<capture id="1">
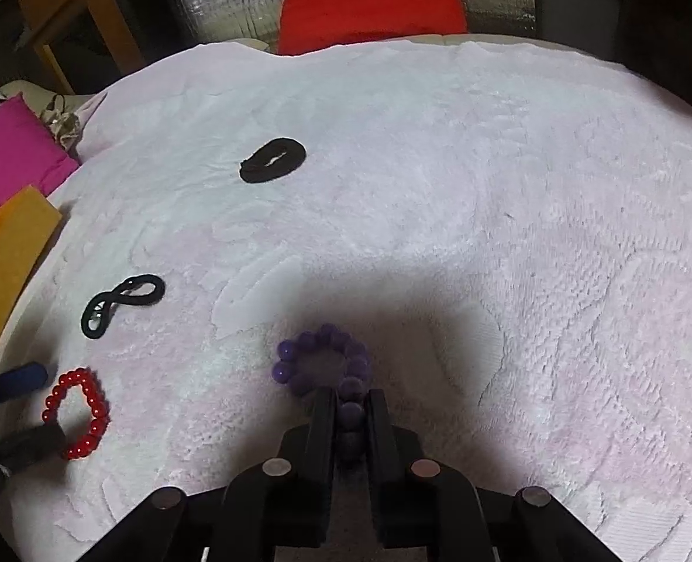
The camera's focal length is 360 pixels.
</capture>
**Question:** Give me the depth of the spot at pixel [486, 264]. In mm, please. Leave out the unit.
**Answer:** 160

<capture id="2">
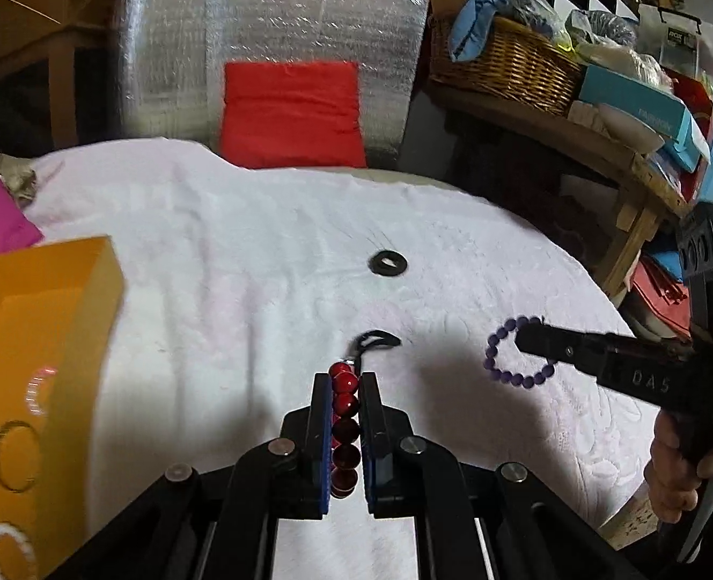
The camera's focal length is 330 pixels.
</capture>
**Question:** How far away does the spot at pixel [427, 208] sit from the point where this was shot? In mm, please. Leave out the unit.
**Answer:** 578

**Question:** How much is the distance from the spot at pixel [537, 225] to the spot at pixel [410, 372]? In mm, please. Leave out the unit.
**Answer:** 880

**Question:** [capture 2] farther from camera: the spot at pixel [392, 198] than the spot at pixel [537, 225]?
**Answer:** No

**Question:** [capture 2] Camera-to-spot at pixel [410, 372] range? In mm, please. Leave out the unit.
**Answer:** 275

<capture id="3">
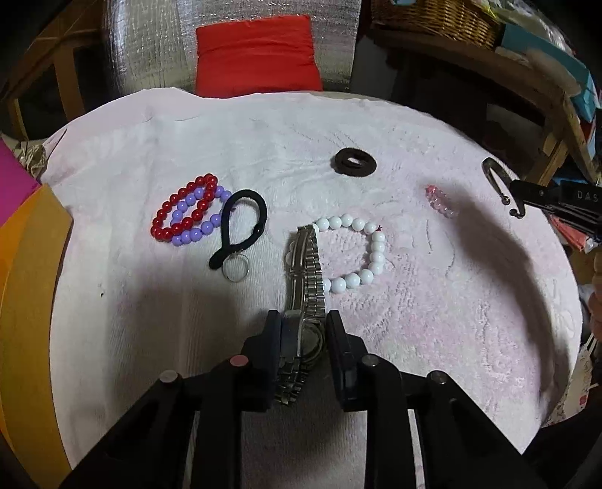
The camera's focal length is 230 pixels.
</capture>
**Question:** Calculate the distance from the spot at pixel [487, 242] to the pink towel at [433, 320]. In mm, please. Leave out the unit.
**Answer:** 129

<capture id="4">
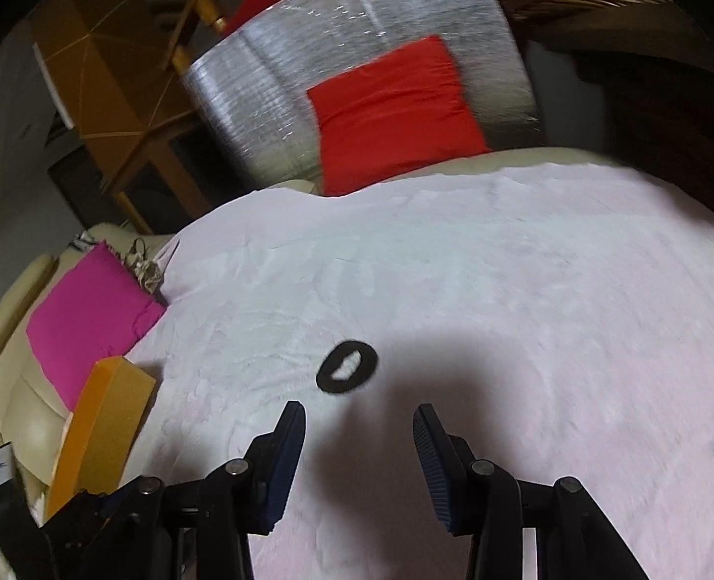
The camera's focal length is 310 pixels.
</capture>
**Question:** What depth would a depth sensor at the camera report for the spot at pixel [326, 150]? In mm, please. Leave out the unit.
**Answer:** 729

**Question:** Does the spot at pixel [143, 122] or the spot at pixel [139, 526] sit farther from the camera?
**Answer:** spot at pixel [143, 122]

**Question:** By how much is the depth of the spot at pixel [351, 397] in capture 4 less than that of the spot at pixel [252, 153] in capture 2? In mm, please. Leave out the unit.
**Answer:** 559

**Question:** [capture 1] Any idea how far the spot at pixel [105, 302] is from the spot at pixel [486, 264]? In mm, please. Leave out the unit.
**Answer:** 227

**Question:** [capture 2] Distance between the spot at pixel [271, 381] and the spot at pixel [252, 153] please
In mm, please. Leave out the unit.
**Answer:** 693

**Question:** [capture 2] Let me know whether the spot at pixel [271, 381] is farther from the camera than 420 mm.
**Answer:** No

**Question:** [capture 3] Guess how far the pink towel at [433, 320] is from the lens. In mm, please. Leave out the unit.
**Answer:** 129

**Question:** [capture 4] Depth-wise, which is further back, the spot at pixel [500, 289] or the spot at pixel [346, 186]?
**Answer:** spot at pixel [346, 186]

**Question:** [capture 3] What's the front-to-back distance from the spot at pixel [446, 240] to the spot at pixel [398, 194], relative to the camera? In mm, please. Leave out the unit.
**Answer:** 28

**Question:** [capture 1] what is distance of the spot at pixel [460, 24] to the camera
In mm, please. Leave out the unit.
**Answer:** 561

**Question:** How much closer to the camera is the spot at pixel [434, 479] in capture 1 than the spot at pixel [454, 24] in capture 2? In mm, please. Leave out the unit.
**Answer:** 487

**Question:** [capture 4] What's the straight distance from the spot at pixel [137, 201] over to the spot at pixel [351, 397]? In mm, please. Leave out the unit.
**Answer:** 1233

